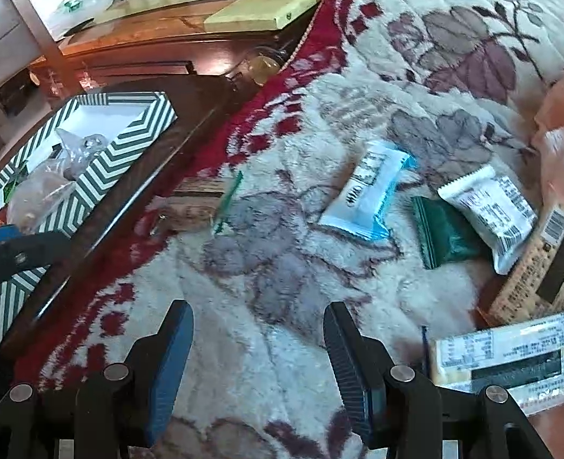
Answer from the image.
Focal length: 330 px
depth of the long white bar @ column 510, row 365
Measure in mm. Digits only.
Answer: 136
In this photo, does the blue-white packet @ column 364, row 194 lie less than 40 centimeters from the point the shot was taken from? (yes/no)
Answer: yes
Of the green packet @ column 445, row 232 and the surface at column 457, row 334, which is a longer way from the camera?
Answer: green packet @ column 445, row 232
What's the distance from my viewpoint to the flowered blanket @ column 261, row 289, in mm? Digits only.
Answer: 209
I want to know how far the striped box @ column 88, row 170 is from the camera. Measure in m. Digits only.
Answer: 0.268
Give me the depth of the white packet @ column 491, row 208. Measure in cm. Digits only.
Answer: 19.5
